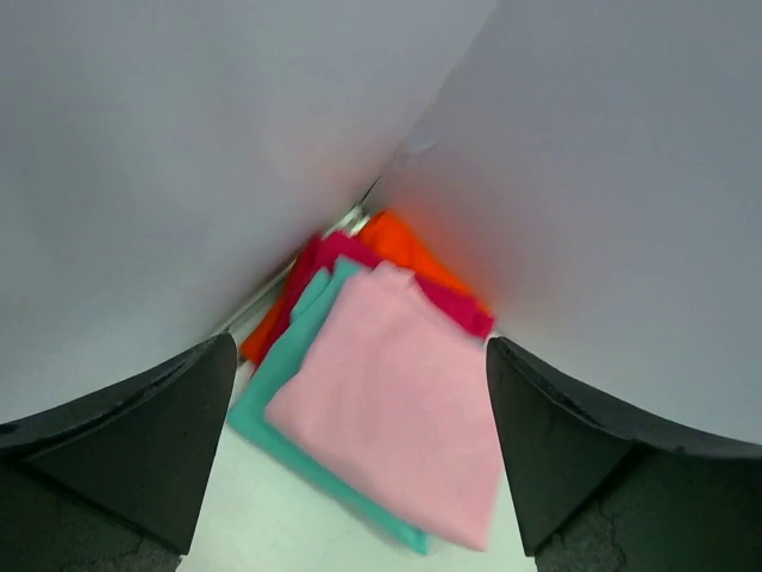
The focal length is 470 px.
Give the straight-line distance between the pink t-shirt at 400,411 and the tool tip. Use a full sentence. The pink t-shirt at 400,411 lies roughly 9 inches from the fingertips.
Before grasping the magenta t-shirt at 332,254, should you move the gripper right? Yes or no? No.
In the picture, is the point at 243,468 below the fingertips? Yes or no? Yes.
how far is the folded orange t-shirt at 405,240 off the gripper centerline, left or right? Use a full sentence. To line the gripper up with the folded orange t-shirt at 405,240, it needs to move 1 inch right.
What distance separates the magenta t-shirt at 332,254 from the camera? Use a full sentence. Judging by eye, the magenta t-shirt at 332,254 is 17 inches from the camera.
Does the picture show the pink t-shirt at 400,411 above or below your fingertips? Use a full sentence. The pink t-shirt at 400,411 appears below the fingertips in the picture.
